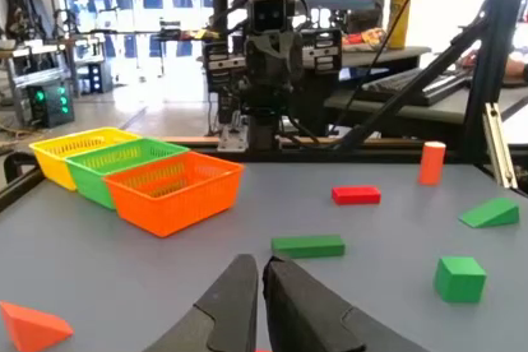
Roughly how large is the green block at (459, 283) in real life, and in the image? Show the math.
True size ~ 3.8 cm
Edge pixels: (458, 301), (462, 258)
Size in pixels = sqrt((462 - 458)**2 + (301 - 258)**2) = 43 px
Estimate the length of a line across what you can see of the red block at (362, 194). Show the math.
True size ~ 6.5 cm
Edge pixels: (332, 196), (380, 194)
Size in pixels = sqrt((380 - 332)**2 + (196 - 194)**2) = 48 px
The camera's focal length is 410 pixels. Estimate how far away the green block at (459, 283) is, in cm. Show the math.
Distance from the camera = focal length * true size / size in pixels = 410 * 3.8 / 43 = 36.2 cm
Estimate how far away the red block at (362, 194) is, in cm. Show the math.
Distance from the camera = focal length * true size / size in pixels = 410 * 6.5 / 48 = 55.5 cm
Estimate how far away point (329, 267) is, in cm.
41.7
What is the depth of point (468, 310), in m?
0.348
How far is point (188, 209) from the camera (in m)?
0.489
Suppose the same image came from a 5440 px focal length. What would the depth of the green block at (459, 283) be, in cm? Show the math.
Distance from the camera = focal length * true size / size in pixels = 5440 * 3.8 / 43 = 480.7 cm
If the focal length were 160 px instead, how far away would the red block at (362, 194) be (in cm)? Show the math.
Distance from the camera = focal length * true size / size in pixels = 160 * 6.5 / 48 = 21.7 cm
